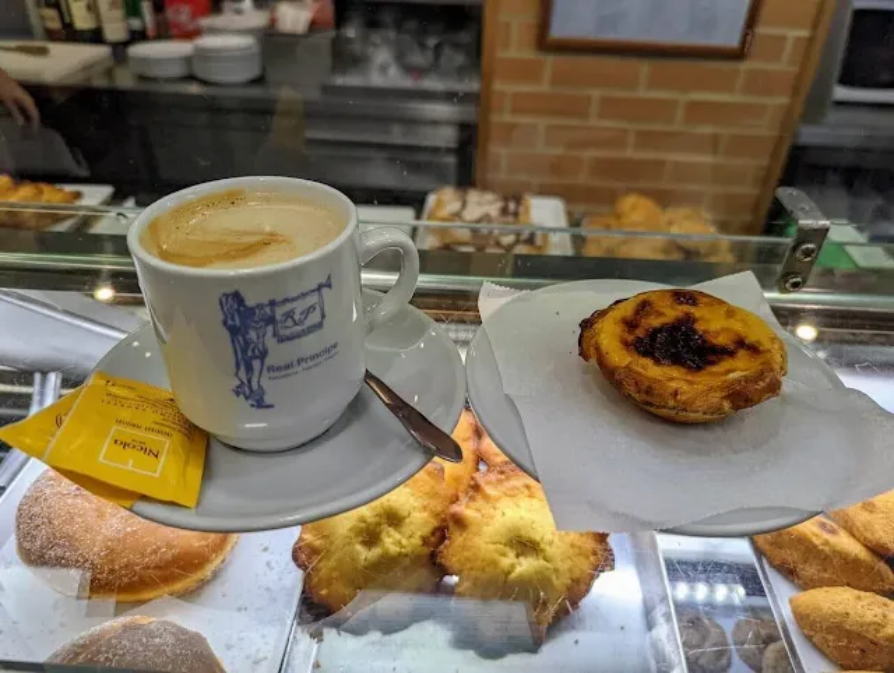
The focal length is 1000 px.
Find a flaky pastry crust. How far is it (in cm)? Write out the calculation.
Pixel: (685, 355)
Endpoints: (581, 335), (785, 372)
Size in the image = √((785 - 581)² + (372 - 335)²) = 207 px
Physical size ≈ 8.2 cm
Distance = focal length · physical size / size in the image = 1000 · 8.2 / 207 = 39.6 cm
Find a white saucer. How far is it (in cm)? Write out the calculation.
Pixel: (518, 444)
Endpoints: (465, 366), (815, 514)
Size in the image = √((815 - 465)² + (514 - 366)²) = 380 px
Physical size ≈ 15.1 cm
Distance = focal length · physical size / size in the image = 1000 · 15.1 / 380 = 39.7 cm
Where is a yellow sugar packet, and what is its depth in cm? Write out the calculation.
Pixel: (132, 440)
Endpoints: (69, 415), (203, 469)
Size in the image = √((203 - 69)² + (469 - 415)²) = 144 px
Physical size ≈ 5.4 cm
Distance = focal length · physical size / size in the image = 1000 · 5.4 / 144 = 37.5 cm
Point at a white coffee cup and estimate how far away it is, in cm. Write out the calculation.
Pixel: (253, 326)
Endpoints: (175, 390), (404, 233)
Size in the image = √((404 - 175)² + (390 - 233)²) = 278 px
Physical size ≈ 10.2 cm
Distance = focal length · physical size / size in the image = 1000 · 10.2 / 278 = 36.7 cm
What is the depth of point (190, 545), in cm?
37.6
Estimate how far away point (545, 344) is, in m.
0.440
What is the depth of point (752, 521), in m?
0.359
